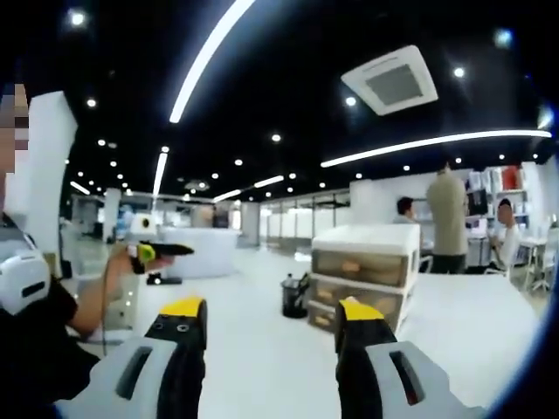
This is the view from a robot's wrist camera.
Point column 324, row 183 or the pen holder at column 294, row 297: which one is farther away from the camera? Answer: point column 324, row 183
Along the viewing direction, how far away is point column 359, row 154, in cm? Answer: 335.2 cm
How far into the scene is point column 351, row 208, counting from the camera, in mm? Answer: 4974 mm
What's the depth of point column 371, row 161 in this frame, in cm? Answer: 403.6 cm
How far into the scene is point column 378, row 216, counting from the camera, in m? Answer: 4.422 m
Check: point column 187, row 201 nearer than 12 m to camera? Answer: yes
